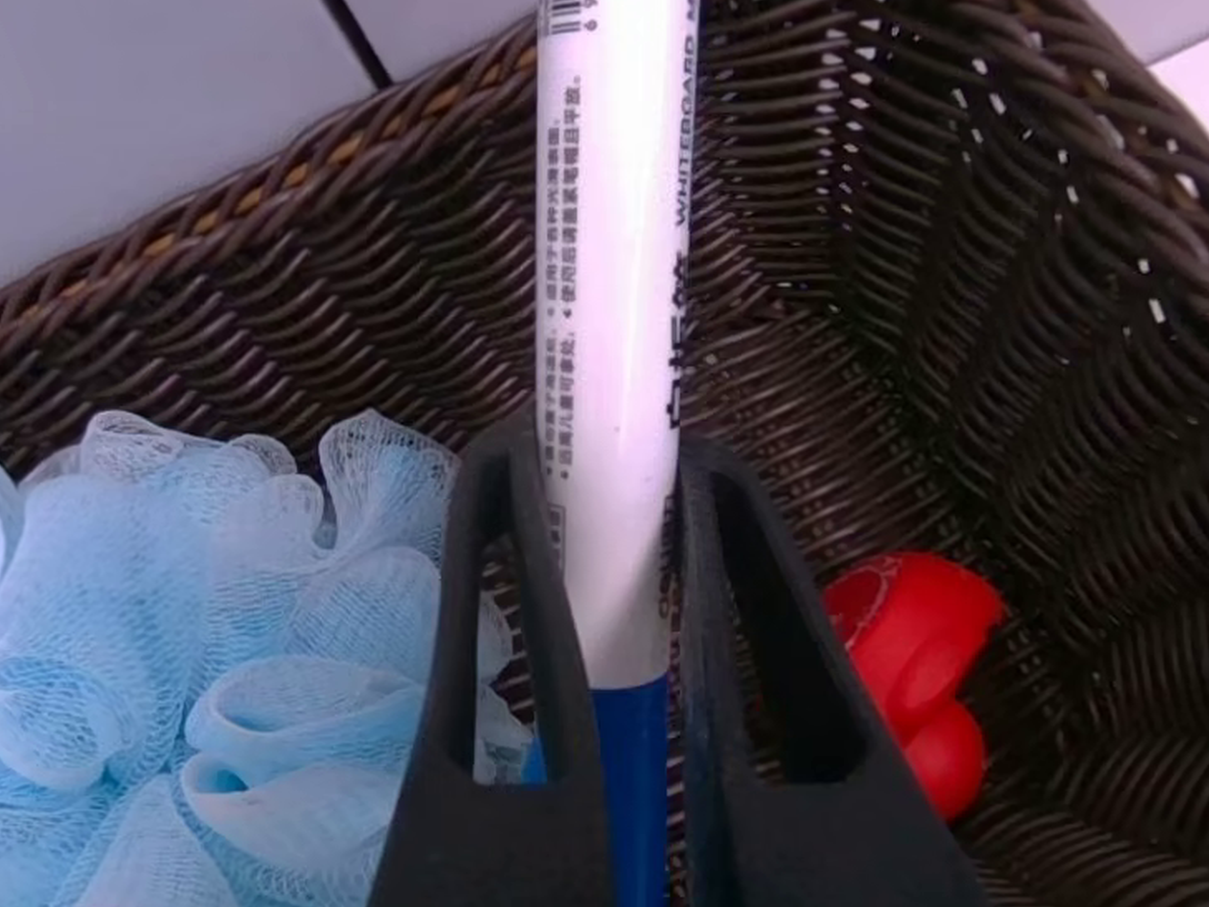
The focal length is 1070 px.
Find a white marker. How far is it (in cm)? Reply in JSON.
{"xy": [614, 221], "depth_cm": 10.1}
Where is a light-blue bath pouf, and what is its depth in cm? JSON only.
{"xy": [92, 687], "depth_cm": 16.4}
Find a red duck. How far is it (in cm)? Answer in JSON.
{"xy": [917, 650], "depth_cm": 19.1}
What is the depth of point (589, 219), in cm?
10.1
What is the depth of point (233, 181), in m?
0.210
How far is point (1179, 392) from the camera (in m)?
0.162
